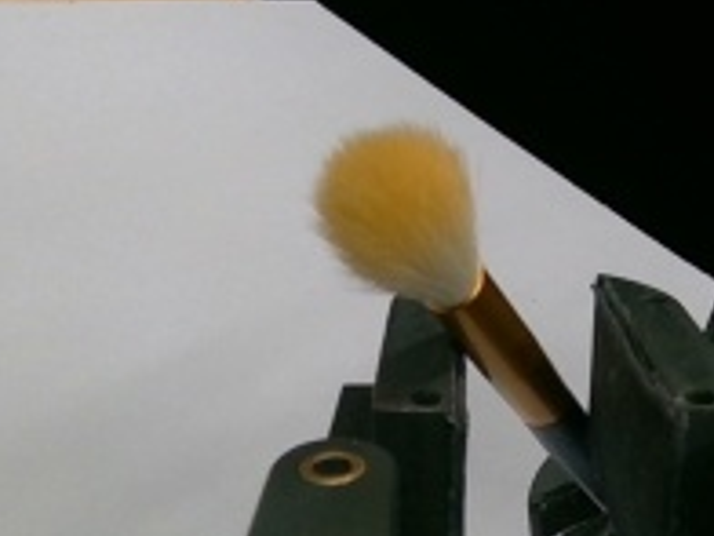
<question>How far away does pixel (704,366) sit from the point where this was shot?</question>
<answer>8 cm.</answer>
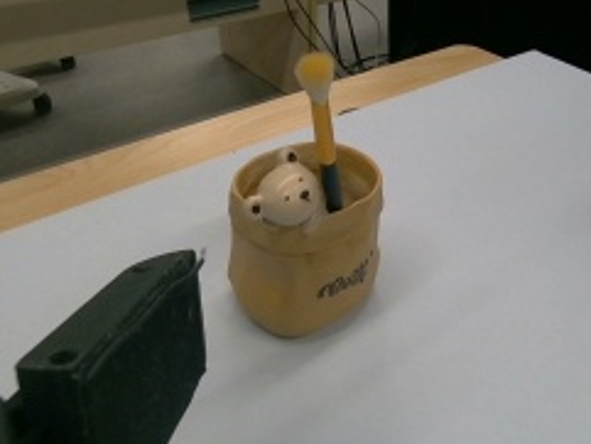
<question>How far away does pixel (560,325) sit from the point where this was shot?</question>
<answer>29 cm.</answer>
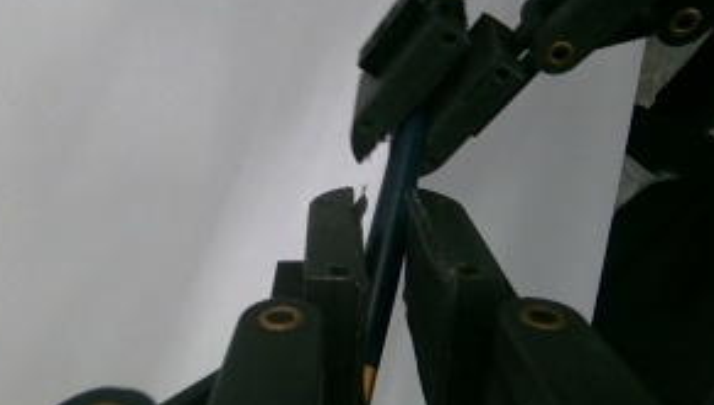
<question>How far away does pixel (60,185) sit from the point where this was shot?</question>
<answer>19 cm.</answer>
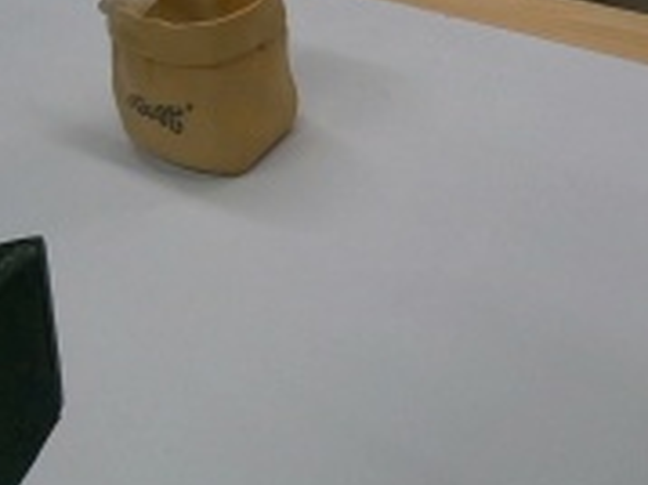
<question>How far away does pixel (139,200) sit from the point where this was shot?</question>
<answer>35 cm.</answer>
